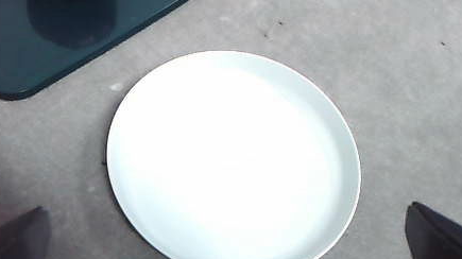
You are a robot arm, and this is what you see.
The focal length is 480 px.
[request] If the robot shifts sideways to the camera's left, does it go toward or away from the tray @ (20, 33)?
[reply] Toward.
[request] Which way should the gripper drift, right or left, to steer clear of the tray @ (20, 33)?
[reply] Right.
